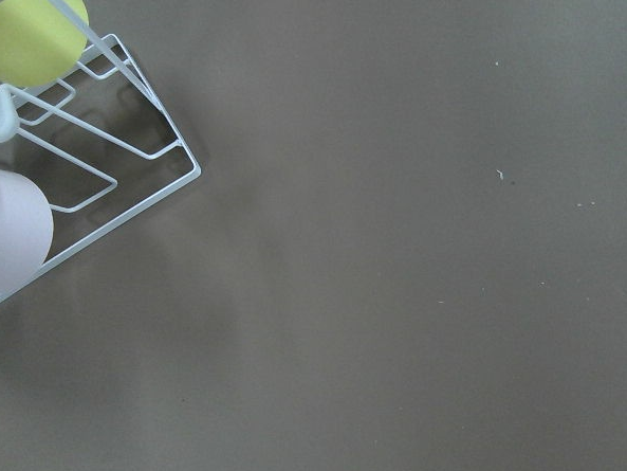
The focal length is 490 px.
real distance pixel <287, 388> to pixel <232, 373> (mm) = 42
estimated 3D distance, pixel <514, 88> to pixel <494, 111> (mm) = 24
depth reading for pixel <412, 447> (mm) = 352
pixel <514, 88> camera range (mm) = 378
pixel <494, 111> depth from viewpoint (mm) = 376
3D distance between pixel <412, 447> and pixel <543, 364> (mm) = 111
